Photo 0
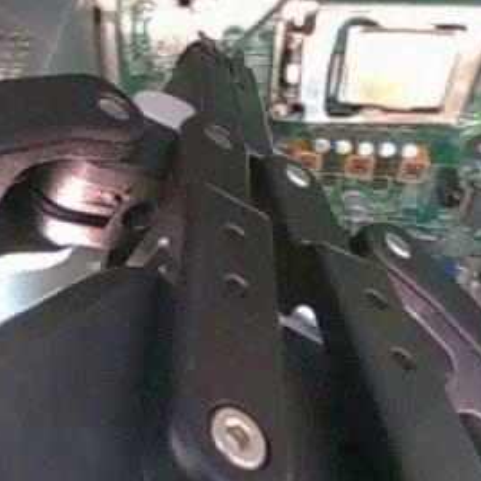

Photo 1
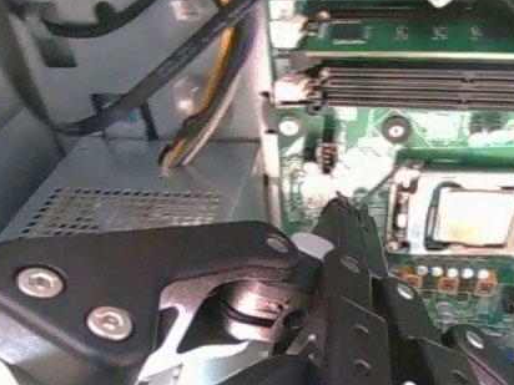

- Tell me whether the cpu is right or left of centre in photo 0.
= right
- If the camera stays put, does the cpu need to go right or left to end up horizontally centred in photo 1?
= left
